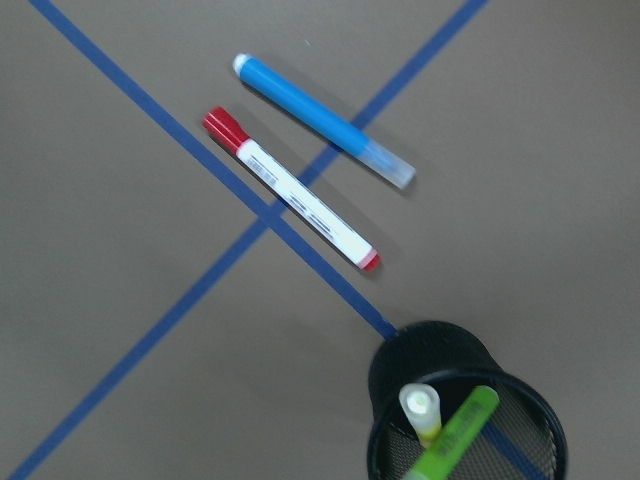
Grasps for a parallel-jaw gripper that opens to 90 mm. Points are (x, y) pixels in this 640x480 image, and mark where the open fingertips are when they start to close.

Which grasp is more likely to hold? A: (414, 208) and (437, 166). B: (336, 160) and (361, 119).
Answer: B

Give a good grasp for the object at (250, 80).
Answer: [[305, 146], [338, 95]]

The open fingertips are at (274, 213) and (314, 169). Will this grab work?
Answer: Yes

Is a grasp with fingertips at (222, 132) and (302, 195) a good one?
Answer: No

